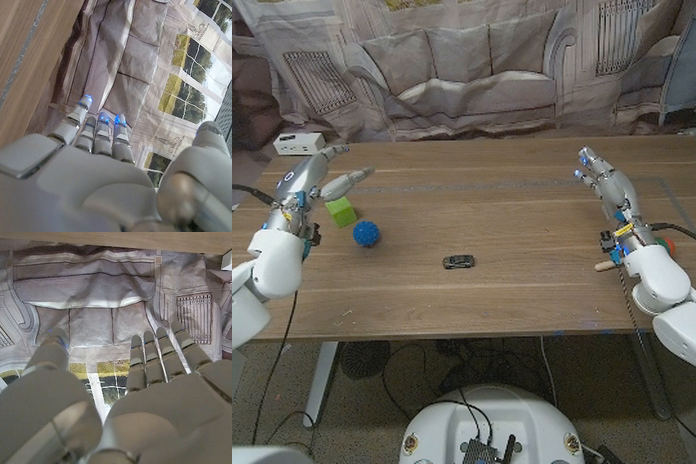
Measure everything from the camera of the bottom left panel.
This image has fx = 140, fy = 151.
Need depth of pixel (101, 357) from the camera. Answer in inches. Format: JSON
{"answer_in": 24.8}
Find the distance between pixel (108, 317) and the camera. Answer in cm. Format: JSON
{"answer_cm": 62.8}
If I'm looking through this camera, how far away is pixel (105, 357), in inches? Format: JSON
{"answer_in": 24.7}
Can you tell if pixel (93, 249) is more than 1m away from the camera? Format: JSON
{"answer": false}
